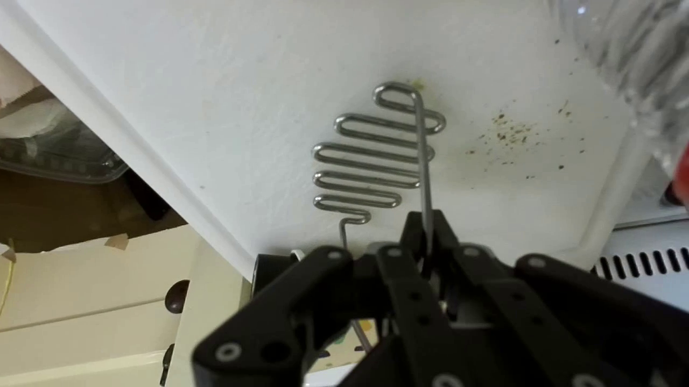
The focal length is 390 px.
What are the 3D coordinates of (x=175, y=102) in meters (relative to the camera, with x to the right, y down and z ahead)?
(-0.079, -0.042, 0.182)

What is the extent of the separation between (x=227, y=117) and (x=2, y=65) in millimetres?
243

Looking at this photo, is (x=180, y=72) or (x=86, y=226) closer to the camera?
(x=180, y=72)

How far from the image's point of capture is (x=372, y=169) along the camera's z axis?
22.1 centimetres

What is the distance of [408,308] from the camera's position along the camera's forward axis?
93mm

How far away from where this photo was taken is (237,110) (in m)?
0.186

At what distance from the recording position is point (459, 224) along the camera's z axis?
272 mm

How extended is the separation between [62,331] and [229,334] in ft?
2.833

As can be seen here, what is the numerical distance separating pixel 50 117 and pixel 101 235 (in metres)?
0.156

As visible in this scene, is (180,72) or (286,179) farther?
(286,179)

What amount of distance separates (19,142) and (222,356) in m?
0.490

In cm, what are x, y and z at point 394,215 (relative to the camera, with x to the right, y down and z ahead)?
(3.1, 1.4, 25.8)

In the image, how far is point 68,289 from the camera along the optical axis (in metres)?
0.810

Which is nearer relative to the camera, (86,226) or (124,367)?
(86,226)

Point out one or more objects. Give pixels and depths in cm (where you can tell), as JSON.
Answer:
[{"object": "clear bottle", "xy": [646, 59]}, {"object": "potato masher", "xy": [422, 156]}, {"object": "white board", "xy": [258, 107], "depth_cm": 18.5}]

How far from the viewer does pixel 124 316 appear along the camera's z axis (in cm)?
71.8

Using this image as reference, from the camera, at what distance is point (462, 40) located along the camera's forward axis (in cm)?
16.2

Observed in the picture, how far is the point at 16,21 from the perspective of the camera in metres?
0.151
